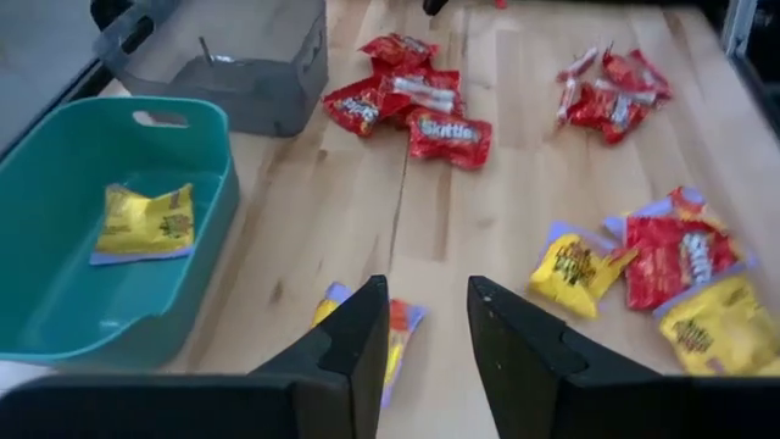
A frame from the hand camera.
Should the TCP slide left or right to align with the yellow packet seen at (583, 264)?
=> Right
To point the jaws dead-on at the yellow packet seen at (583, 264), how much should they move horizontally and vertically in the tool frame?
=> 5.1 in to the right, 2.9 in down
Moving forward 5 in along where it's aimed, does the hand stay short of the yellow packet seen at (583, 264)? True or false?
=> True
